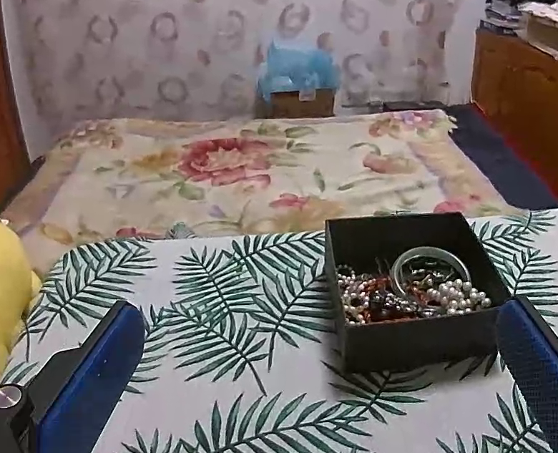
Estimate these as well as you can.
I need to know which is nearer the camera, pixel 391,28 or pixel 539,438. Pixel 539,438.
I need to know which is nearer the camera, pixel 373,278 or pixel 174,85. Pixel 373,278.
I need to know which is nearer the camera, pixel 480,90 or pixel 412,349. Pixel 412,349.
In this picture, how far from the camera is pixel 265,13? 1.95 m.
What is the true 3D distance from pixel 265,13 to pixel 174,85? 0.57 m.
